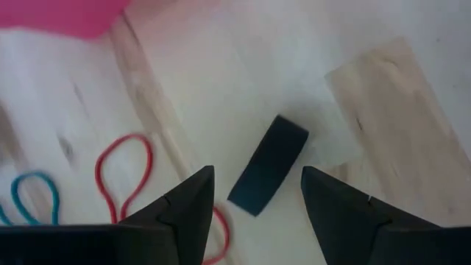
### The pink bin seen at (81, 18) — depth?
13.3 centimetres.

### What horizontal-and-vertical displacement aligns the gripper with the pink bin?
9.8 centimetres to the left, then 7.1 centimetres up.

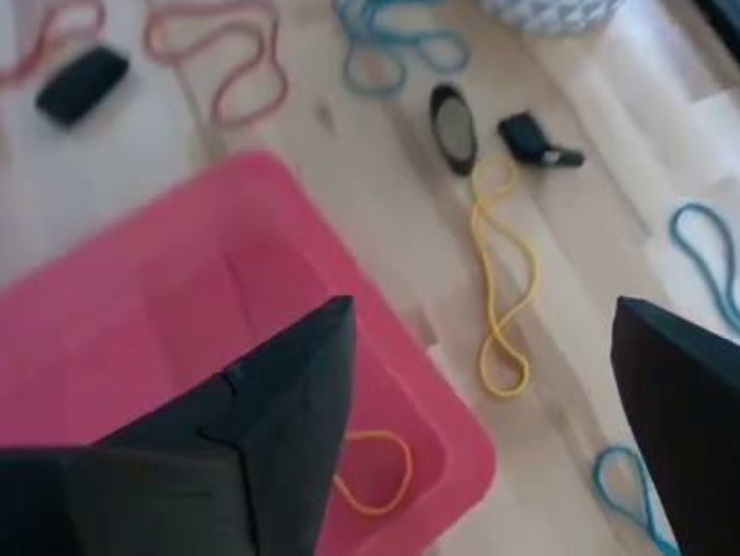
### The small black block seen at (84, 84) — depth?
33.3 centimetres.

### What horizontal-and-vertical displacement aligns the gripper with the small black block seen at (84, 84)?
21.4 centimetres to the left, then 1.6 centimetres up.

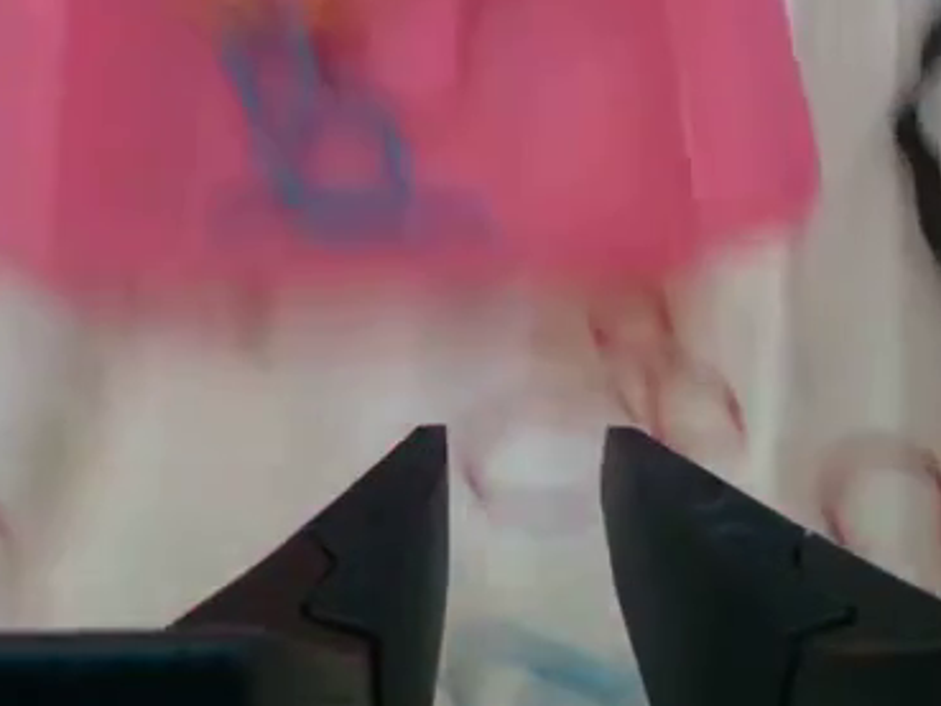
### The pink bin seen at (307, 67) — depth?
30.6 centimetres.

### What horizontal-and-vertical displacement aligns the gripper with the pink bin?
6.5 centimetres to the left, then 3.9 centimetres up.

